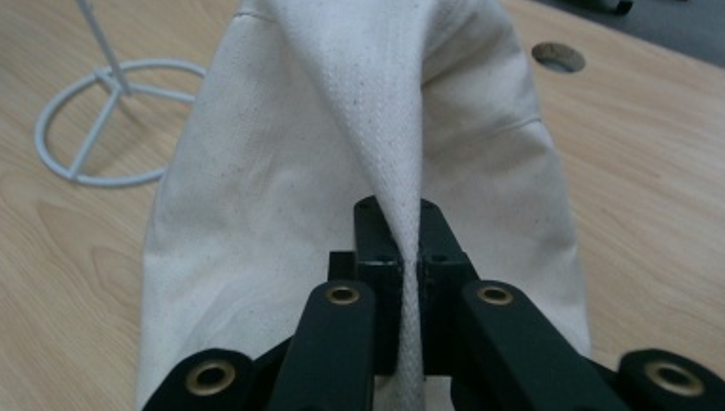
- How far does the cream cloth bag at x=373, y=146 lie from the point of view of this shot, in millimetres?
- ~91 millimetres
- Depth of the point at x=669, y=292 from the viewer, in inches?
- ~9.5 inches
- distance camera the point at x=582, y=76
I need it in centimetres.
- ~36.3 centimetres
